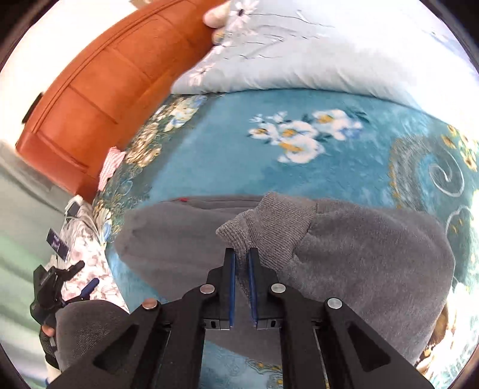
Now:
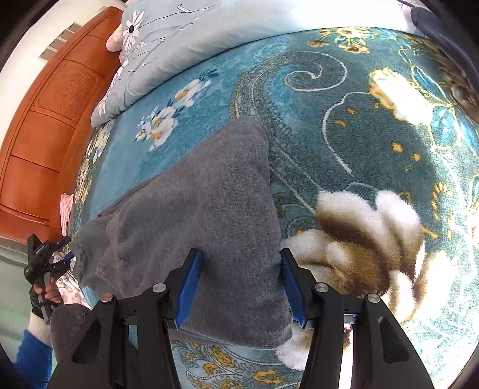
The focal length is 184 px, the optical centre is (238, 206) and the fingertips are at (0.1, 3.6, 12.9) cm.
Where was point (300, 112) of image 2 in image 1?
[437, 208]
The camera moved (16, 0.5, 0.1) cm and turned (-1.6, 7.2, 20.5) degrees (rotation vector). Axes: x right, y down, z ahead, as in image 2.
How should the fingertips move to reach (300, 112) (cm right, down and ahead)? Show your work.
Match in image 1: (437, 208)
Lens distortion: too large to triangulate
Depth by eye ≈ 15.4 cm
Right of the camera ≈ 5.9 cm
Down from the camera ≈ -9.1 cm
From the fingertips = (right, down, depth) − fingertips = (5.9, -9.1, 15.4) − (0.1, 3.6, 12.9) = (5.8, -12.7, 2.5) cm
Would the fingertips close on that exact spot? no
